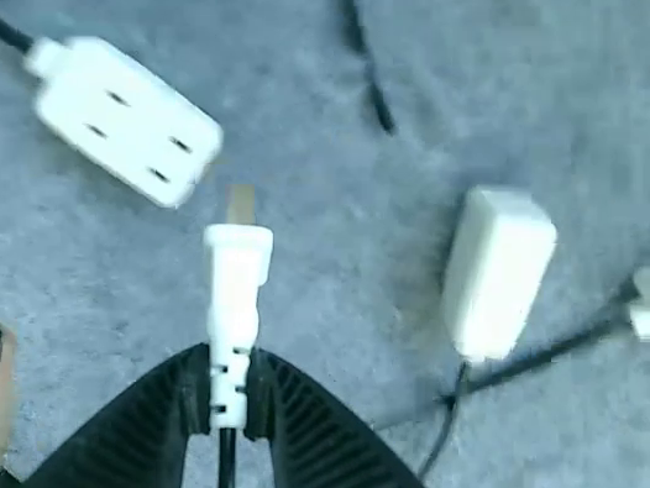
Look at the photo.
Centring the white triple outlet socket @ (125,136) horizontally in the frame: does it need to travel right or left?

Right.

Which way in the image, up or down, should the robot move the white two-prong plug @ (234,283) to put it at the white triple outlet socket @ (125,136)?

Up.

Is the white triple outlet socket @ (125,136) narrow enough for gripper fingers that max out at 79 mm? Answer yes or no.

Yes.

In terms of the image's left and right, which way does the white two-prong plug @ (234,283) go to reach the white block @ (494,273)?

Right.

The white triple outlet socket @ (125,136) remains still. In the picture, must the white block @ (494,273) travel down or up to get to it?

Up.

